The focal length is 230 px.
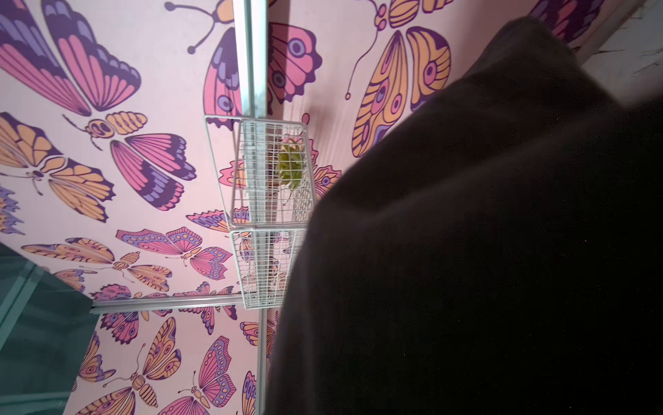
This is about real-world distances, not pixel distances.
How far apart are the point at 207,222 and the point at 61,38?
346 mm

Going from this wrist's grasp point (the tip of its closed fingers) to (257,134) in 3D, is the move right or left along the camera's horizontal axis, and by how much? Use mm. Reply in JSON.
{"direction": "left", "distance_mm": 91}

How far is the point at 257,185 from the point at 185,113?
0.450 feet

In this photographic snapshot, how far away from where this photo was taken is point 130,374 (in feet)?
2.39

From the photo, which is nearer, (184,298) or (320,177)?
(320,177)

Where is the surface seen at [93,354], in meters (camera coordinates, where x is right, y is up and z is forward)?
(-0.734, -0.446, 0.732)

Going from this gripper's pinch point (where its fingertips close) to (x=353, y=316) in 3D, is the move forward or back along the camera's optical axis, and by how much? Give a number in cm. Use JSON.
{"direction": "back", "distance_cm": 3.3}

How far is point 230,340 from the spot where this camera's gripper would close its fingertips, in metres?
0.90

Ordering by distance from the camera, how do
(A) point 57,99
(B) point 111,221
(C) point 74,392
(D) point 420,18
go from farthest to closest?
(C) point 74,392 → (B) point 111,221 → (A) point 57,99 → (D) point 420,18

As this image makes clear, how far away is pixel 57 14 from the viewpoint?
23.1cm

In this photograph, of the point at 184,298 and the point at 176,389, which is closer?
the point at 176,389

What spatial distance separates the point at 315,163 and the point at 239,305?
71.1cm

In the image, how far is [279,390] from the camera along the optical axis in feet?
0.20

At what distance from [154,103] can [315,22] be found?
234 millimetres

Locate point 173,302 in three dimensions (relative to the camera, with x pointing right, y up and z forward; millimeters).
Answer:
(-546, -329, 831)

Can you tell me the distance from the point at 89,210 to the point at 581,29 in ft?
2.73

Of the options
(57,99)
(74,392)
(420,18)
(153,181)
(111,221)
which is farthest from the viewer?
(74,392)

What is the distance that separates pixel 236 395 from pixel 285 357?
0.91 m

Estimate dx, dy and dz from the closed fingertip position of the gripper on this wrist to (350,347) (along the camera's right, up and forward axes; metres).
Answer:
(0.005, 0.017, -0.037)

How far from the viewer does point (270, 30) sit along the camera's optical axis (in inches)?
10.26

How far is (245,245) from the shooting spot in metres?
0.62

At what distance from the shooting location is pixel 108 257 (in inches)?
23.42

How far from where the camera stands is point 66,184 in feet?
1.32

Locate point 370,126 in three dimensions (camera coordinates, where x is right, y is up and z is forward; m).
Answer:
(0.072, 0.115, 0.374)

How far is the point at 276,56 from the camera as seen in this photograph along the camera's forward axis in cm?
28.2

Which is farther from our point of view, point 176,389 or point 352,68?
point 176,389

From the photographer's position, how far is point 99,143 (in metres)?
0.35
